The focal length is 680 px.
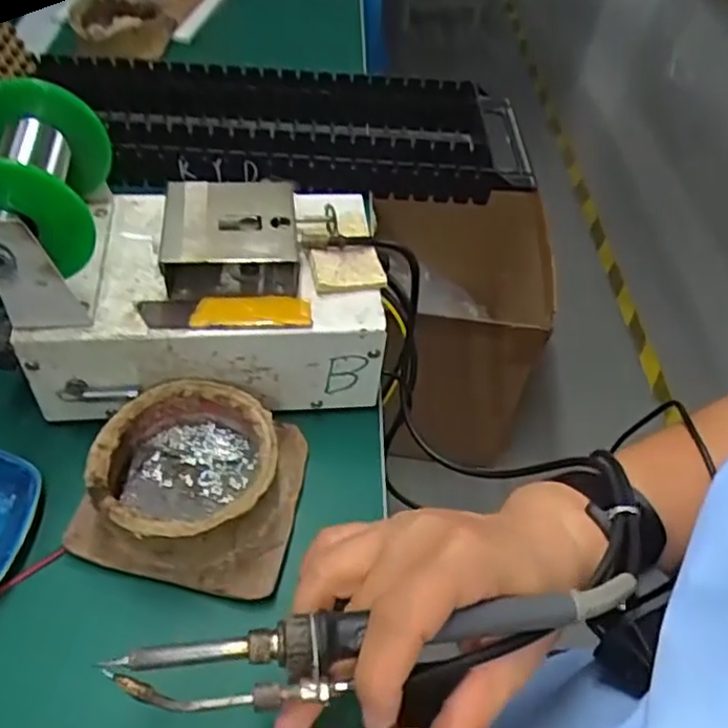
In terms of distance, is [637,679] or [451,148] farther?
[451,148]

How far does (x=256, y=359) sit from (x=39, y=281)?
0.105 metres

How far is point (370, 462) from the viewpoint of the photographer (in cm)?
40.7

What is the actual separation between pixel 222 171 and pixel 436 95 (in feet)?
0.663

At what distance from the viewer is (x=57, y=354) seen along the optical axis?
32.4cm

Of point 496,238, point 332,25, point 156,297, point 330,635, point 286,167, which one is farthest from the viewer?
point 496,238

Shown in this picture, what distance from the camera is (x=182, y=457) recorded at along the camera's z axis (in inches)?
13.86

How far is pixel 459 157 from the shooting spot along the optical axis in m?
0.530

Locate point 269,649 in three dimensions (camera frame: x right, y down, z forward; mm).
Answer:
(-35, 107, 253)

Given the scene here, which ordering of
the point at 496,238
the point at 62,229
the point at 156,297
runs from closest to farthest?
1. the point at 62,229
2. the point at 156,297
3. the point at 496,238

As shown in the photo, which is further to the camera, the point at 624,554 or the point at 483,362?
the point at 483,362

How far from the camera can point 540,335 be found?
99.7cm

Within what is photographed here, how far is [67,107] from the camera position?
0.335 m

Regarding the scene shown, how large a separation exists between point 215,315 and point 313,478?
12.7 centimetres

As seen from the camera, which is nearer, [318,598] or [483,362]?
[318,598]

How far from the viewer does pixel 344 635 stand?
0.259 metres

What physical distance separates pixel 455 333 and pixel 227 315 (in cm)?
69.2

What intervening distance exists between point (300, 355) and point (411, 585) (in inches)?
5.36

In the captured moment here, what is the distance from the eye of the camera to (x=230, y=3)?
91.5 centimetres

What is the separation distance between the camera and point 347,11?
0.786 meters

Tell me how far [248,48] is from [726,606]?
961 mm

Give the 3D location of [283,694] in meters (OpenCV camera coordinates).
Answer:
(-0.030, 0.123, 0.252)

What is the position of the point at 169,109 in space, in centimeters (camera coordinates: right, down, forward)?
(-16.3, -21.3, 56.9)
